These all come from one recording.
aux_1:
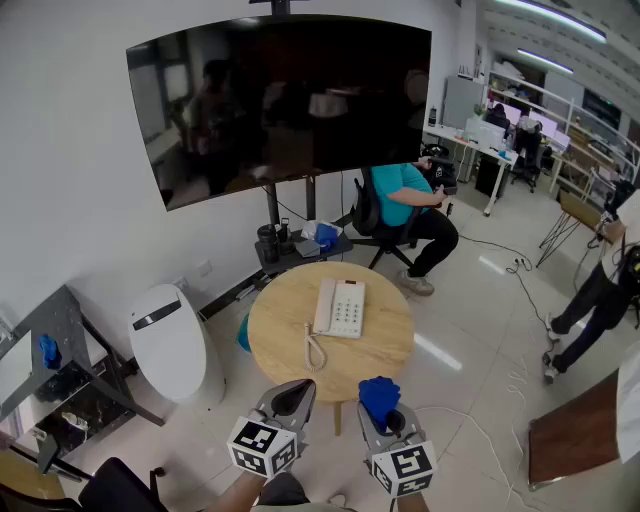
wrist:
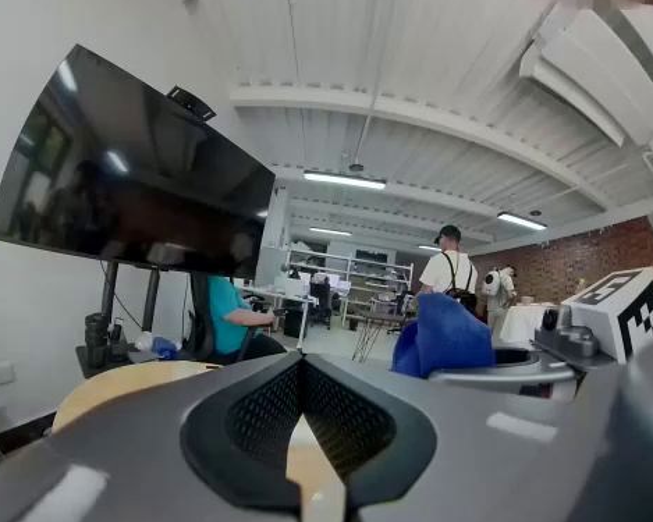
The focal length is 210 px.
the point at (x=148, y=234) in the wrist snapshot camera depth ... 0.7 m
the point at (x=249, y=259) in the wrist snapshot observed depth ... 1.2 m
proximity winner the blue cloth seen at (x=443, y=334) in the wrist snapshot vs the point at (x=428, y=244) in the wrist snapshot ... The blue cloth seen at (x=443, y=334) in the wrist snapshot
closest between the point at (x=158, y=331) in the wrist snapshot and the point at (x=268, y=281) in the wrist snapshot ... The point at (x=158, y=331) in the wrist snapshot
